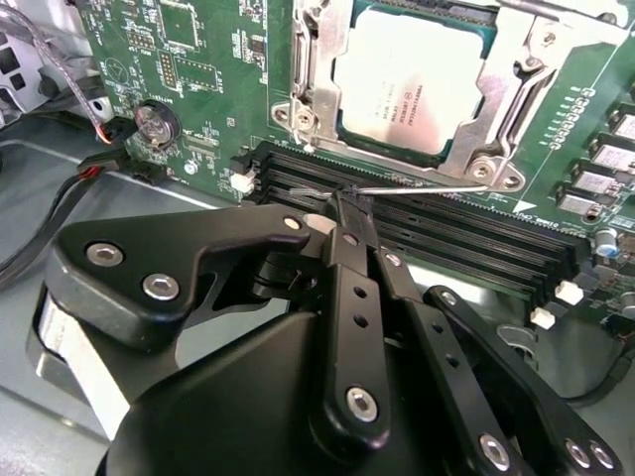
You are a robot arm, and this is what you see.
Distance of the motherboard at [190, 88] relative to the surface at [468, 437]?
approx. 16.7 centimetres

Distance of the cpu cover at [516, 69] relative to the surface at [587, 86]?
approx. 2.2 centimetres

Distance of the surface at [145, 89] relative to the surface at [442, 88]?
approx. 13.5 centimetres

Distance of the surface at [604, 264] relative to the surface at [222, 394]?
approx. 15.6 centimetres

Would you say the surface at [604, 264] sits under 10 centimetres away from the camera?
nope

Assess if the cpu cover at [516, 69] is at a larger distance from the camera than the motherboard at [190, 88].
nope

